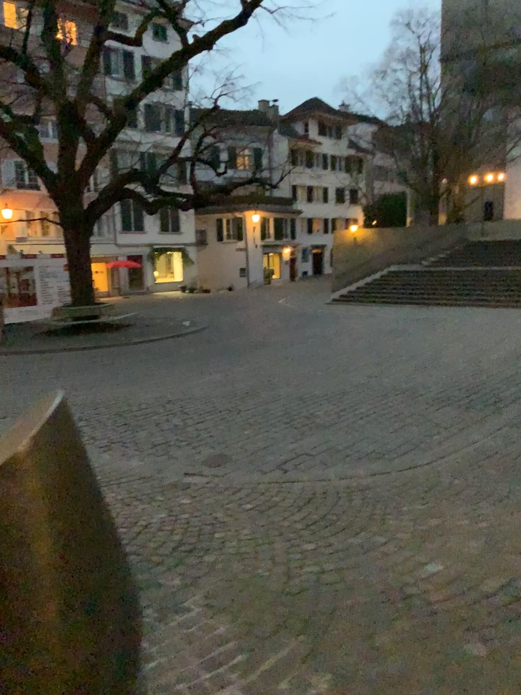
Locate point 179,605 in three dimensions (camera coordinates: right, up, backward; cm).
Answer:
(-38, -127, -274)

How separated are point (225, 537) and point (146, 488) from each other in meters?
1.21

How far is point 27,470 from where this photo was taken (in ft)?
5.33

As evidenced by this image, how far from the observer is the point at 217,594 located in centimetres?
285

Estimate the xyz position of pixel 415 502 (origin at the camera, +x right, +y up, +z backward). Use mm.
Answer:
(1128, -1175, -4145)

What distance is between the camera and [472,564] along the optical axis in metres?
3.08

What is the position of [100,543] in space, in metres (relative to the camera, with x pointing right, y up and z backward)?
(-0.51, -0.66, -1.85)

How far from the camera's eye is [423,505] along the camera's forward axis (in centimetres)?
407

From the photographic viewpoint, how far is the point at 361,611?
2.68 m

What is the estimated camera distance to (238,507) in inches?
163

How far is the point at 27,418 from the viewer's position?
173cm

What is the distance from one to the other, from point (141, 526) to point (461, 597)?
202cm

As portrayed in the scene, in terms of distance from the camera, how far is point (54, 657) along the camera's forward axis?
156 cm

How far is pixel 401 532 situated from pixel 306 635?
131 cm

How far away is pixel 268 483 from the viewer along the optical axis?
188 inches
